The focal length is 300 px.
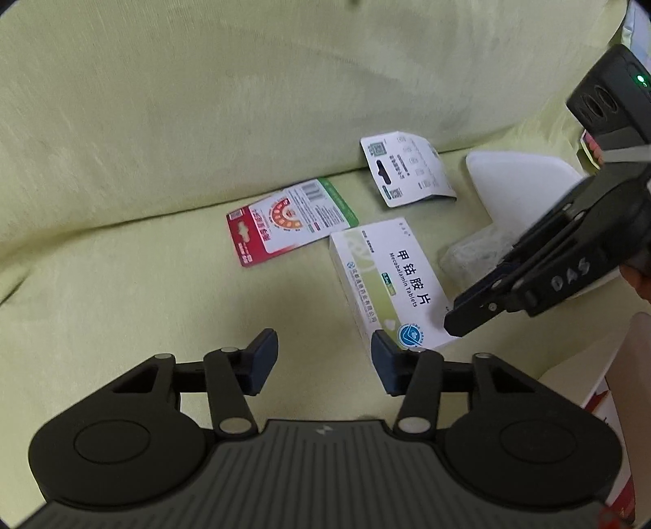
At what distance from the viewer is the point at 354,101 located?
24.1 cm

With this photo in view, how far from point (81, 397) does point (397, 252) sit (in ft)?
1.083

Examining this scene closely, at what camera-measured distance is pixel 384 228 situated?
0.254 metres

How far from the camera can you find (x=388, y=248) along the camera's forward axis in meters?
0.244

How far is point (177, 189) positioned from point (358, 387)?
239 millimetres

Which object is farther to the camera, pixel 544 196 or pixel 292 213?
pixel 544 196

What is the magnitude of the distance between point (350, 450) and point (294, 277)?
0.217 metres

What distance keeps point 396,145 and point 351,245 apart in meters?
0.124

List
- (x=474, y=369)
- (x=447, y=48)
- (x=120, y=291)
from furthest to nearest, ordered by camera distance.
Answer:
(x=120, y=291) → (x=447, y=48) → (x=474, y=369)

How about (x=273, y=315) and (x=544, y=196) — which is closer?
(x=273, y=315)

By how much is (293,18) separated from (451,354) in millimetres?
284

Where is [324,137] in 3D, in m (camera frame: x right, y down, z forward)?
(-0.003, -0.120, 0.267)

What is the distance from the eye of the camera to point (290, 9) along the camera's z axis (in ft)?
0.501

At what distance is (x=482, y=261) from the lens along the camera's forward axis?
25.1 cm

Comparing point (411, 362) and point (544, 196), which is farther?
point (544, 196)

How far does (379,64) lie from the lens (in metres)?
0.213

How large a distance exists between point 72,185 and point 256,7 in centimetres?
21.8

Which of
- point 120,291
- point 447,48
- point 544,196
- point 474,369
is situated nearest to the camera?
point 474,369

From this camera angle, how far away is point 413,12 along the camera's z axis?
17.4cm

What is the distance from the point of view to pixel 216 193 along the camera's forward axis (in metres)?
0.285

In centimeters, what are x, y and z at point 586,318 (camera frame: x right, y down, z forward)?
(28.9, 5.9, 24.5)

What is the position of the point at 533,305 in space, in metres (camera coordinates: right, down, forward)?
(0.089, 0.017, 0.109)

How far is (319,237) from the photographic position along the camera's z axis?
0.275 m
